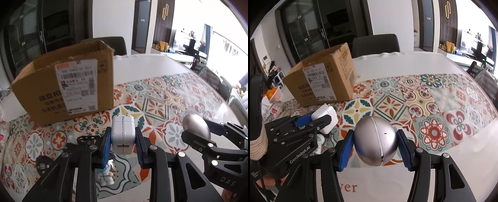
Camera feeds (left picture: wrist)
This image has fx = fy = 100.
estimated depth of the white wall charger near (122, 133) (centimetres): 10.7
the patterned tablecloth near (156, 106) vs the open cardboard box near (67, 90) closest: open cardboard box
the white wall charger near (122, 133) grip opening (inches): 1.1
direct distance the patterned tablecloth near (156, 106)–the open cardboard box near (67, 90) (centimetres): 23.8
